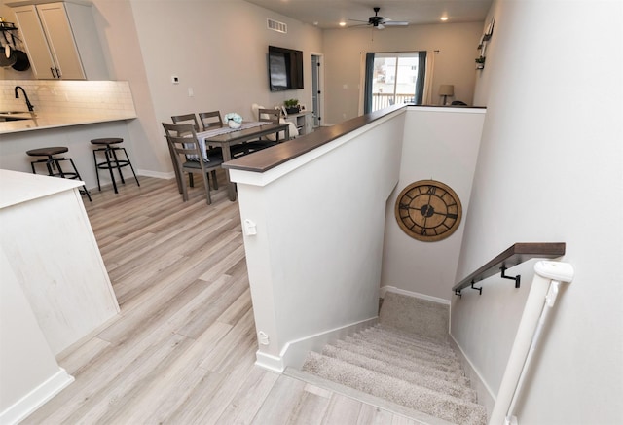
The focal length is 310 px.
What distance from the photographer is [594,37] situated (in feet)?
3.23

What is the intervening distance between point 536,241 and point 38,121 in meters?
5.60

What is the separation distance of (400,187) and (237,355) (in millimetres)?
3659

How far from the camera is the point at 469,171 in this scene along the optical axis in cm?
409

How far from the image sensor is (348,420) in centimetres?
133

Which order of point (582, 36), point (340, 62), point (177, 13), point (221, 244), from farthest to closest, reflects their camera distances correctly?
1. point (340, 62)
2. point (177, 13)
3. point (221, 244)
4. point (582, 36)

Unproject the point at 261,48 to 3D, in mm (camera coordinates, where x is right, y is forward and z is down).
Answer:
(-1059, 6512, -3475)

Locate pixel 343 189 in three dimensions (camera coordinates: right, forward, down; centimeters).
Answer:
(22, 218, -17)

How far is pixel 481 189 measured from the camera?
3061 millimetres

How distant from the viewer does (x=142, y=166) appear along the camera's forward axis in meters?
4.90

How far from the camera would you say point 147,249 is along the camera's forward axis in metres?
2.79

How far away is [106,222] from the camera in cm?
333

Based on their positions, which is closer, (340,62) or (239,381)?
(239,381)

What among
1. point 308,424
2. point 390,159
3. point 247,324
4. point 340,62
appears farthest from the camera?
point 340,62

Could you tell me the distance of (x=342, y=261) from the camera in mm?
2406

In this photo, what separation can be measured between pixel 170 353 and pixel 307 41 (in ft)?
28.0

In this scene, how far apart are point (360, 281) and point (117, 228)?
101 inches

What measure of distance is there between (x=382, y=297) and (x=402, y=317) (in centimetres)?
52

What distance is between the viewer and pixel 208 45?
5.14m

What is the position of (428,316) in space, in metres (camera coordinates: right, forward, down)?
(1.79, 4.70, 1.59)

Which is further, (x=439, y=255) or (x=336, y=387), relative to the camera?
(x=439, y=255)

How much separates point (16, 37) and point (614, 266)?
7.38 meters

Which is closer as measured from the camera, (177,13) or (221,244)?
(221,244)
